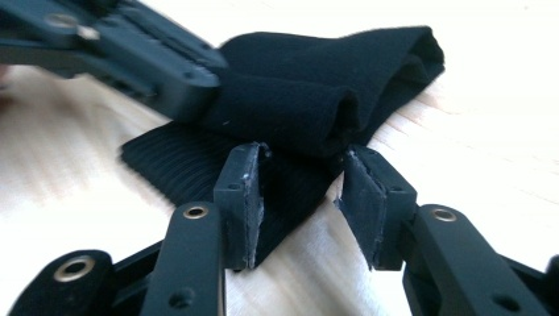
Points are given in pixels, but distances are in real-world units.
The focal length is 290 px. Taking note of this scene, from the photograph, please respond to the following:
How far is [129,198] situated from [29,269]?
4.3 centimetres

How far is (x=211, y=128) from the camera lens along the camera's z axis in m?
0.104

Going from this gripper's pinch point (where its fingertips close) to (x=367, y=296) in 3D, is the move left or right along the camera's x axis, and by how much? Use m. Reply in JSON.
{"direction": "right", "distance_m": 0.021}

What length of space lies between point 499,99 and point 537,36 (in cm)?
6.0

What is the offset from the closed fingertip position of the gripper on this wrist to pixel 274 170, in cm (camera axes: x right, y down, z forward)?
(-1.0, -0.2, -1.1)

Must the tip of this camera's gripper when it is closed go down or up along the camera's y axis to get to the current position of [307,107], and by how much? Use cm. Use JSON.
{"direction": "up", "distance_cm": 2.2}

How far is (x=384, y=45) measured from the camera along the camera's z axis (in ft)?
0.341

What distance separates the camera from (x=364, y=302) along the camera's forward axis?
9.6 cm

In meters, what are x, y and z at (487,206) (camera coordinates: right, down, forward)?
(0.081, 0.019, 0.111)

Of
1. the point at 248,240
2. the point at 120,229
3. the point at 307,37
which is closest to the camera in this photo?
the point at 248,240

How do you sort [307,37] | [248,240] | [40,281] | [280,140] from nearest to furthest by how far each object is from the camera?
[40,281], [248,240], [280,140], [307,37]

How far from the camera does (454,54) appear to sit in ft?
0.518

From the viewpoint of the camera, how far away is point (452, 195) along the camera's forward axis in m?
0.114

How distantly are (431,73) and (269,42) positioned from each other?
7.8cm

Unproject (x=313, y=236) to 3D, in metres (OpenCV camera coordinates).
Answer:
(0.013, 0.030, 0.109)

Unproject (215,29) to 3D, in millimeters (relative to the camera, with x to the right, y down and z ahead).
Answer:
(-41, -84, 186)

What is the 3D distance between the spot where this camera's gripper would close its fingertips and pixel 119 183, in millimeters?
83

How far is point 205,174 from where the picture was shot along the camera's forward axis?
101 mm

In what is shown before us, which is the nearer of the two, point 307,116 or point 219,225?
point 219,225

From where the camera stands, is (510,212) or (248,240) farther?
(510,212)

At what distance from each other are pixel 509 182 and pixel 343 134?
7.5 centimetres

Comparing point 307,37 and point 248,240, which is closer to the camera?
point 248,240

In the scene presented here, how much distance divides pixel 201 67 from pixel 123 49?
0.079 feet

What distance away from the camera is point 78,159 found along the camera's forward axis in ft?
0.452

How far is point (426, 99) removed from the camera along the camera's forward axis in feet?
0.466

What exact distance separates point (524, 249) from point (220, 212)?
0.109m

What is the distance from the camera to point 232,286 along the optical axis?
102mm
